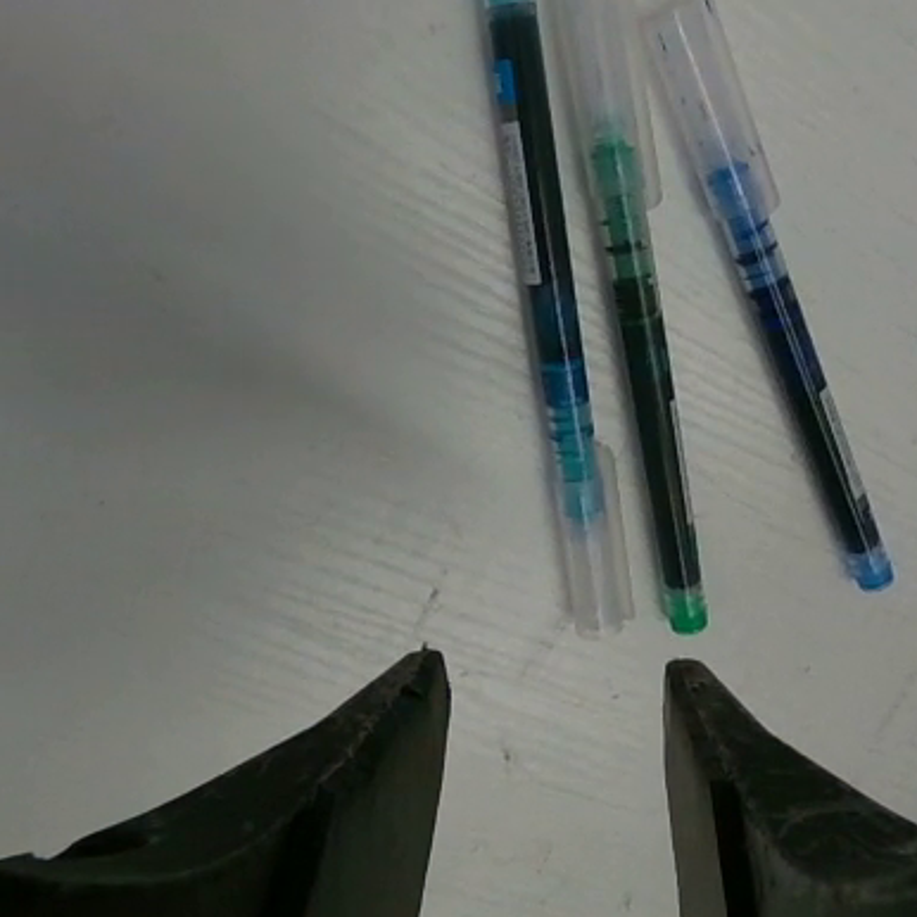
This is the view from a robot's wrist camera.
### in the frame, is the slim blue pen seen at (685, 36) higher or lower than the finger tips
Higher.

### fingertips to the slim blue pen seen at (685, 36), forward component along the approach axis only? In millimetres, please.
About 117 mm.

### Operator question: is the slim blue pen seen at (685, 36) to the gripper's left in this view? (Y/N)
N

